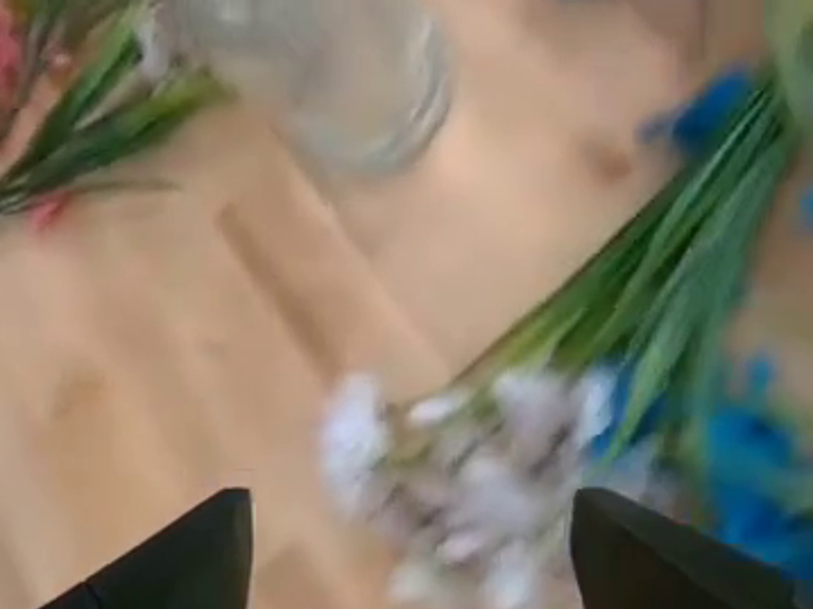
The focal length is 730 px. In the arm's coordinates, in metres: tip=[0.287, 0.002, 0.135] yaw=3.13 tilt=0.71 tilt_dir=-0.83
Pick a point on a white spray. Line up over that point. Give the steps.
White spray: pixel (467, 485)
Where the gripper would land: (615, 512)
Error right in the image ≈ -0.032 m
Error up in the image ≈ 0.009 m
Image right, in the arm's axes = (cos(yaw), sin(yaw)) = (cos(3.13), sin(3.13)) = (-1.000, 0.012)
Image up, in the arm's axes = (-sin(yaw), cos(yaw)) = (-0.012, -1.000)
Move = error right × image right + error up × image up = -0.032 × (-1.000, 0.012) + 0.009 × (-0.012, -1.000) = (0.032, -0.009) m
Goal = tip + move = (0.287, 0.002) + (0.032, -0.009) = (0.319, -0.007) m
Distance to move = √(0.032² + (-0.009)²) = 0.033 m
Lined up to begin with (within 0.02 m)? 0.033 ≥ 0.02, so no
